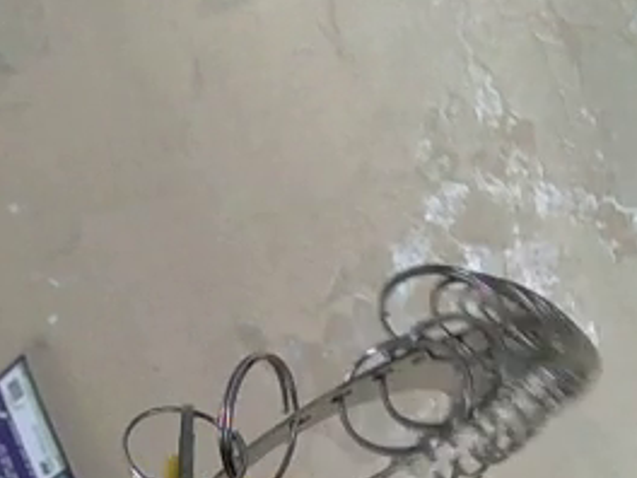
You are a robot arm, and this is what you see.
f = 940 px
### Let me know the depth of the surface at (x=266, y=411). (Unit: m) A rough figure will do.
0.45 m

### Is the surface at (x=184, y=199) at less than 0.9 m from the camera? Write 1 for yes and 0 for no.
1

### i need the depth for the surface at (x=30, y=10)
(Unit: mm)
531 mm

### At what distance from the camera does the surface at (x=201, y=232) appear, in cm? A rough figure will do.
47 cm

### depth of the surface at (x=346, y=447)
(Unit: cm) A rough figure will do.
42 cm

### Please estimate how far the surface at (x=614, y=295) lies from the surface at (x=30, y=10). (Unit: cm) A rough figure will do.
36 cm

